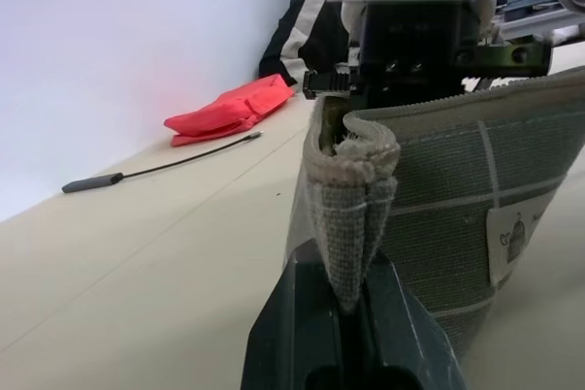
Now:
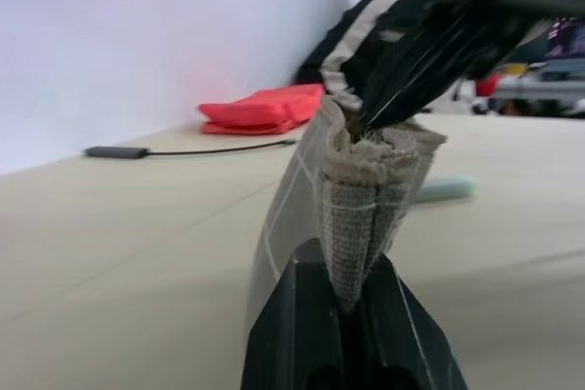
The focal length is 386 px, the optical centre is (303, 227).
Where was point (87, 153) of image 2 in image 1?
[65, 190]
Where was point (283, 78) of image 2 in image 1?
[245, 75]
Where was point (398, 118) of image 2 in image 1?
moved
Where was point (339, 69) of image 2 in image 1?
[297, 55]
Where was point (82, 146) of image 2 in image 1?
[61, 185]
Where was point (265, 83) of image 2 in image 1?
[228, 85]
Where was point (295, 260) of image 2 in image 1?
on the gripper
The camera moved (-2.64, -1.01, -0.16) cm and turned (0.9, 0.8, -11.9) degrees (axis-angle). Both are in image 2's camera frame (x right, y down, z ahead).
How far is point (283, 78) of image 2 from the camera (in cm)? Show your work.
In image 1: (245, 75)
Lens distortion: small
Without the rotation = (245, 75) rotated by (-0.9, -0.8, 11.9) degrees = (272, 73)
Shift in x = 272 - 283 = -11 px
Pixels from centre = 272 - 303 = -31 px
Depth = (focal length * move right - pixels from centre * move ahead) / shift = (386 * (-2.64) - (-31) * (-0.16)) / (-11) = (-1019.04 - 4.96) / (-11) = -1024 / (-11) = 93.1 cm
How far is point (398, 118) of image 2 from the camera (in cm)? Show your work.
In image 1: it moved, so can't triangulate
Depth by eye: about 13.8 cm
